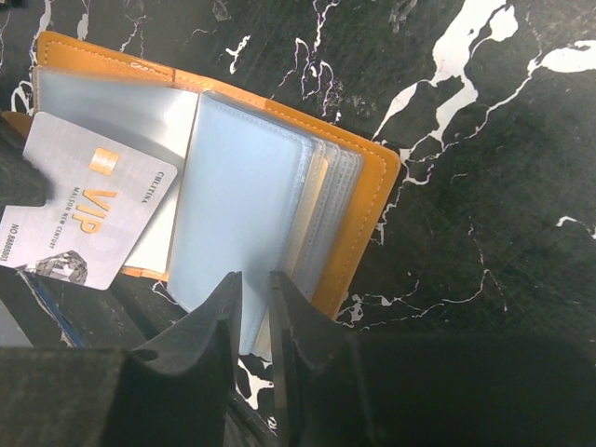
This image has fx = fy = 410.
Depth check: which is nearer the camera, the spot at pixel [541, 20] or the spot at pixel [181, 167]? Format: JSON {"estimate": "spot at pixel [541, 20]"}
How far into the scene is the spot at pixel [190, 324], counting from the camera in millimetres? Format: JSON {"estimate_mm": 91}
For this image, determine the depth of the spot at pixel [242, 119]. Measure in millimetres. Format: JSON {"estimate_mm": 145}
How far back from the lens is the spot at pixel [305, 165] in millimetres? Format: JSON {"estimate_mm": 131}
Quick one: depth of the spot at pixel [528, 95] in millimetres? Format: JSON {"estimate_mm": 119}
Depth to the spot at pixel [374, 238], please. Measure in millimetres. Format: JSON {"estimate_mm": 150}
